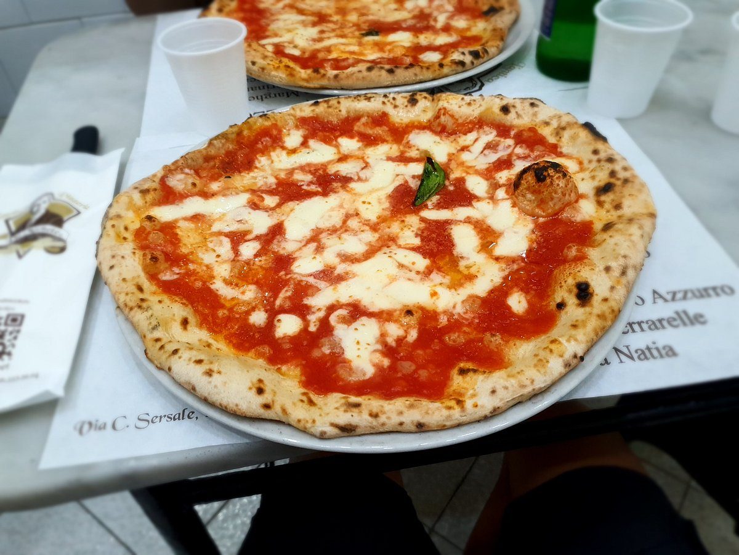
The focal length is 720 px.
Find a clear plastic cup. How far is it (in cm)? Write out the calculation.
Location: (209, 70)
Edges: (196, 20), (224, 128)
Apparent size = √((224 - 196)² + (128 - 20)²) = 112 px
True size ≈ 9.0 cm
Depth = focal length · true size / apparent size = 720 · 9.0 / 112 = 57.9 cm
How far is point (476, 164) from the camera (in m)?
0.527
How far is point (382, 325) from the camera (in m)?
0.421
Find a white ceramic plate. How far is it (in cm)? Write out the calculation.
Location: (389, 436)
Edges: (145, 370), (596, 366)
Apparent size = √((596 - 145)² + (370 - 366)²) = 451 px
True size ≈ 23.0 cm
Depth = focal length · true size / apparent size = 720 · 23.0 / 451 = 36.7 cm
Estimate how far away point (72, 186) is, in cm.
53.2
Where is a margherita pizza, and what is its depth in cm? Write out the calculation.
Location: (381, 258)
Edges: (111, 288), (651, 230)
Apparent size = √((651 - 111)² + (288 - 230)²) = 543 px
True size ≈ 34.3 cm
Depth = focal length · true size / apparent size = 720 · 34.3 / 543 = 45.5 cm
